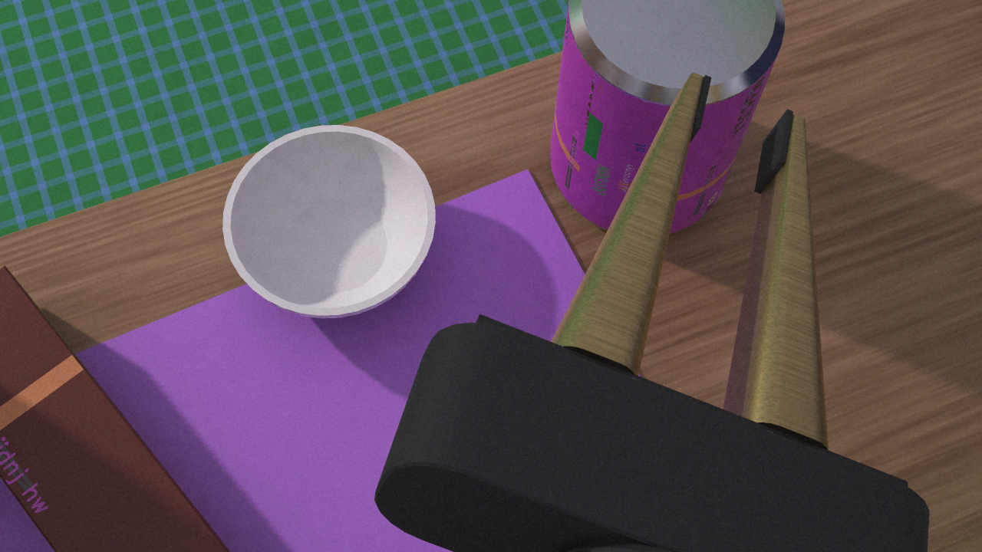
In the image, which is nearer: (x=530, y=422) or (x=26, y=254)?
(x=530, y=422)

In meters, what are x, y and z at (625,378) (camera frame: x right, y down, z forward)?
(0.030, 0.023, 0.284)

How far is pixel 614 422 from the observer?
27.7 centimetres

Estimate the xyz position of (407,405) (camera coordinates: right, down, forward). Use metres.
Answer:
(-0.019, 0.029, 0.284)

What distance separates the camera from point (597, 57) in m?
0.425

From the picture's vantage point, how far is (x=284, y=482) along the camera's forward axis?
474 mm

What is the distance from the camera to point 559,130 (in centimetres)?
49.1

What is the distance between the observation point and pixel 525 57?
4.988 feet

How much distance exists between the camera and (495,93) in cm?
54.5

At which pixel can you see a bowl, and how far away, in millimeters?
[329, 221], 513 millimeters

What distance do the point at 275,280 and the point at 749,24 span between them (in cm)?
20.2

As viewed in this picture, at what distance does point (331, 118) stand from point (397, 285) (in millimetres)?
1035

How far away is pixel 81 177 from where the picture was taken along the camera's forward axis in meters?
1.444

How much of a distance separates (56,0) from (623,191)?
1241 millimetres

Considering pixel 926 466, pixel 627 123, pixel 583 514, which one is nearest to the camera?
pixel 583 514

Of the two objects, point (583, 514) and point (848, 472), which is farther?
point (848, 472)

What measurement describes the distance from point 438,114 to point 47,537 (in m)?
0.230

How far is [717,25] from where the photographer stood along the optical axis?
0.429 metres
